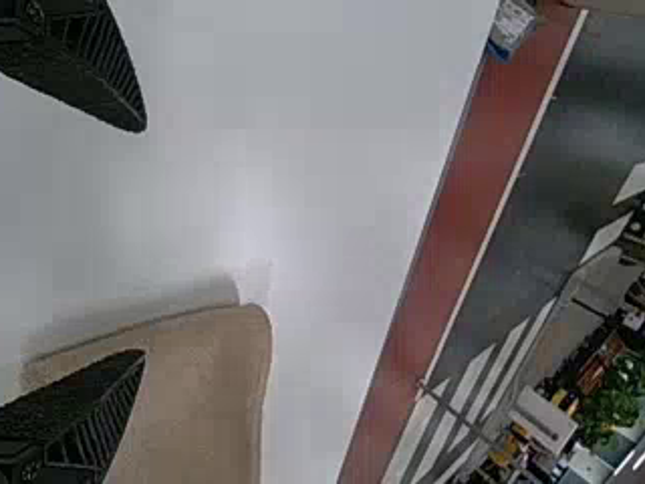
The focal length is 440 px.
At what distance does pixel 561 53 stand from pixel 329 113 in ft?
9.19

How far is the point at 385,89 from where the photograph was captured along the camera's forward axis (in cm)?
37.5

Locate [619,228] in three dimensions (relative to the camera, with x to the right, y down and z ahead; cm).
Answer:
(464.1, -20.5, 680.5)

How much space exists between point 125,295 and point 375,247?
276 mm

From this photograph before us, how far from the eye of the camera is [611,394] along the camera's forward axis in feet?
30.57

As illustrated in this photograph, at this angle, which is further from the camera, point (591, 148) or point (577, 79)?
point (591, 148)

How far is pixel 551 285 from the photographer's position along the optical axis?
5.33 m

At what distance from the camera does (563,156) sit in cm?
344.7

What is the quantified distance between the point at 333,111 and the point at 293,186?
0.07 m

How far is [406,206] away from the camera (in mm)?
492

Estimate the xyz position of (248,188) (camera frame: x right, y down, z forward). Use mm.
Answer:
(-55, -40, 326)

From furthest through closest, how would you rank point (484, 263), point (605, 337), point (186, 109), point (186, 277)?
point (605, 337)
point (484, 263)
point (186, 277)
point (186, 109)

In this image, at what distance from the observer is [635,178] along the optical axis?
5859mm

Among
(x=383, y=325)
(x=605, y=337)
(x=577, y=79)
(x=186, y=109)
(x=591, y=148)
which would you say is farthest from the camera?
(x=605, y=337)

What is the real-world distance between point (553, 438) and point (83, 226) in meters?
7.95

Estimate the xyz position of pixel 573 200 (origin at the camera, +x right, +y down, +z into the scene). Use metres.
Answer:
(2.436, -0.402, 4.238)

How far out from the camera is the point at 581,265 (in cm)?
605.2

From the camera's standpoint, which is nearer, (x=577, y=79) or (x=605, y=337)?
(x=577, y=79)

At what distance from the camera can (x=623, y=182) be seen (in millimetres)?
5473

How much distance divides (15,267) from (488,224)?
3.03 m

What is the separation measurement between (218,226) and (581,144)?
405.7 centimetres

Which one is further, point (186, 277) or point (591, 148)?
point (591, 148)

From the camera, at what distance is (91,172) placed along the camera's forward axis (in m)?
0.24
